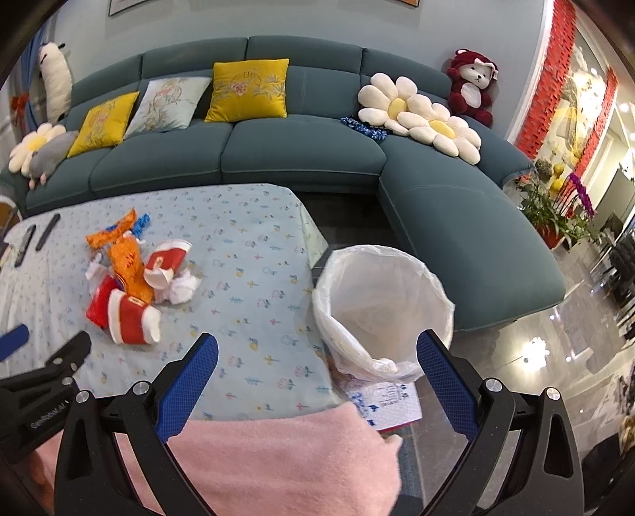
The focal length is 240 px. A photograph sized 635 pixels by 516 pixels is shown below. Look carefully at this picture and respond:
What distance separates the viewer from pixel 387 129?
3.912 ft

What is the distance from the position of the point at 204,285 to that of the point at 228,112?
1.065 meters

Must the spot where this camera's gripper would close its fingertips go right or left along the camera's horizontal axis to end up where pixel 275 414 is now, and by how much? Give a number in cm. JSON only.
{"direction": "left", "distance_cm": 5.9}

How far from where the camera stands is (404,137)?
3.728 ft

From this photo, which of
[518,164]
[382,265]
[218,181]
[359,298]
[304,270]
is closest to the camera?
[304,270]

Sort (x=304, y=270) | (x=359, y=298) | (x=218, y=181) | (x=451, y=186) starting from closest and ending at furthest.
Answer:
(x=304, y=270) → (x=359, y=298) → (x=451, y=186) → (x=218, y=181)

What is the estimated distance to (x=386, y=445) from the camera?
0.225 metres

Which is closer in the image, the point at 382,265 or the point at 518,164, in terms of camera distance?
the point at 382,265

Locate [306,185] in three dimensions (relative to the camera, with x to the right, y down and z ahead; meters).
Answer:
(-0.056, -0.348, 1.021)

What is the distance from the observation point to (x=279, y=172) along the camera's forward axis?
93.2cm

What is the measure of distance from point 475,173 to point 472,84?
91.7 cm

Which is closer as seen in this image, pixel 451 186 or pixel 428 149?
pixel 451 186

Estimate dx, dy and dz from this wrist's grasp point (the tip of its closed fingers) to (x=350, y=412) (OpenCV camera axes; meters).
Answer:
(0.039, 0.150, 0.146)

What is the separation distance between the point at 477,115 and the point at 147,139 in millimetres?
2091

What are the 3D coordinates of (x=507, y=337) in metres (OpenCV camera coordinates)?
(0.931, 0.348, 0.919)

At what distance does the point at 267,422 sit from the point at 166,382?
23.9cm

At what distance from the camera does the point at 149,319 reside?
287mm

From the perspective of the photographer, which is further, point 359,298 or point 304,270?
point 359,298

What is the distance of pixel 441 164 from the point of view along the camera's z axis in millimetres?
962

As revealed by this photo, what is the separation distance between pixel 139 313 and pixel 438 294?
1.663 ft

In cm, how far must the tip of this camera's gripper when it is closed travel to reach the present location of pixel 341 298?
40.7

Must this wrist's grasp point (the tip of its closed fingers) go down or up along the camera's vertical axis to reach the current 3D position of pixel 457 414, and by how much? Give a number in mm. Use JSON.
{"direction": "down", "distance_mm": 18}

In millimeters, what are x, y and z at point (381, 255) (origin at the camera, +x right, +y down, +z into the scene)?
(120, -23, 467)

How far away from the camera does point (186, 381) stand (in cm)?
7.7

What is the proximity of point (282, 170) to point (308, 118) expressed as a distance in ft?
1.472

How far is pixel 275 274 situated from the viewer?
1.415 ft

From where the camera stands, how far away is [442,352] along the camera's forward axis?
0.288 feet
